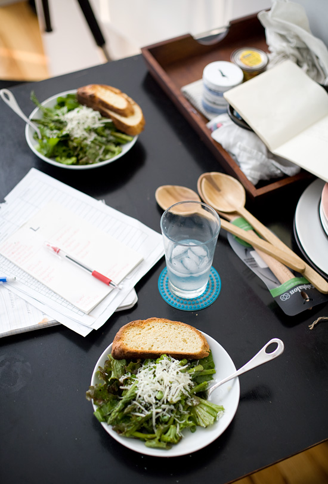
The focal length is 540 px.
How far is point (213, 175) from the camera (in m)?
0.986
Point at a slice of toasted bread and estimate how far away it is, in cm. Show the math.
Location: (159, 340)
Endpoints: (114, 339), (207, 342)
Size in the image = sqrt((207 - 114)^2 + (342 - 339)^2) = 93 px
True size ≈ 13.3 cm
Depth = focal length * true size / size in the image = 540 * 13.3 / 93 = 77.2 cm
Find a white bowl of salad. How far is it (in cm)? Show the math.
Location: (188, 436)
Endpoints: (105, 429), (238, 394)
Size in the image = sqrt((238 - 105)^2 + (429 - 394)^2) = 138 px
True size ≈ 18.2 cm
Depth = focal length * true size / size in the image = 540 * 18.2 / 138 = 71.2 cm
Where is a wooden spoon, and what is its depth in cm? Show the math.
Location: (244, 235)
Endpoints: (158, 187), (298, 265)
Size in the image = sqrt((298 - 158)^2 + (265 - 187)^2) = 160 px
True size ≈ 26.5 cm
Depth = focal length * true size / size in the image = 540 * 26.5 / 160 = 89.4 cm
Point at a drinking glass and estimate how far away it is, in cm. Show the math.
Location: (189, 246)
Endpoints: (186, 298), (190, 201)
Size in the image = sqrt((190 - 186)^2 + (298 - 201)^2) = 97 px
True size ≈ 15.1 cm
Depth = focal length * true size / size in the image = 540 * 15.1 / 97 = 84.1 cm
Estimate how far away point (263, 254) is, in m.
0.883
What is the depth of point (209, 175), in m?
0.987
